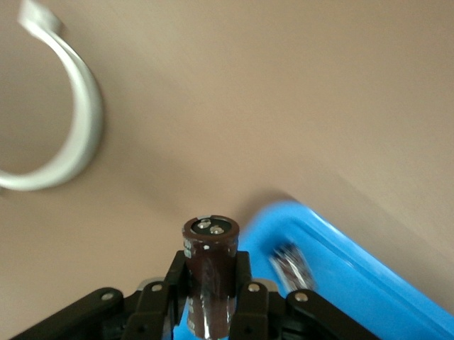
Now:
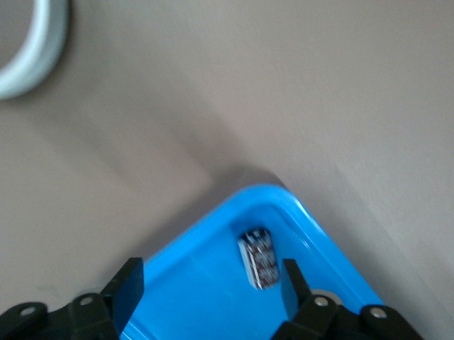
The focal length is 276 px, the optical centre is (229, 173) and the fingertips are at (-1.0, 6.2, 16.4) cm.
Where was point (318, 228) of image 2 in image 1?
[339, 233]
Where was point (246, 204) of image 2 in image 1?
[268, 223]
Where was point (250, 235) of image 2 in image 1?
[277, 250]
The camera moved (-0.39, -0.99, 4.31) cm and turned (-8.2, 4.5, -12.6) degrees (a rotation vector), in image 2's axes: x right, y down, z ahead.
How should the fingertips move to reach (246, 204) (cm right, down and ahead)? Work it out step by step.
Match in image 1: (268, 223)
Lens distortion: small
Corrected for the turn = (268, 223) rotated by (8.2, -4.5, 12.6) degrees = (238, 188)
Disparity in y = 188 − 204 = -16 px
Pixels from centre = 188 − 173 = 15 px
Depth = (focal length × move down − pixels from centre × move ahead) / disparity = (276 × (-0.99) − 15 × 4.31) / (-16) = (-273.24 − 64.65) / (-16) = -337.89 / (-16) = 21.1 cm
Right of the camera = (x − centre x) × depth / focal length = (246 − 229) × 21.1 / 276 = 1.3 cm
Down from the camera = (y − centre y) × depth / focal length = (204 − 173) × 21.1 / 276 = 2.4 cm
Offset = (right, down, depth) − fingertips = (1.3, 2.4, 21.1) − (-1.0, 6.2, 16.4) = (2.3, -3.8, 4.7) cm
Is that point where the fingertips would close? no
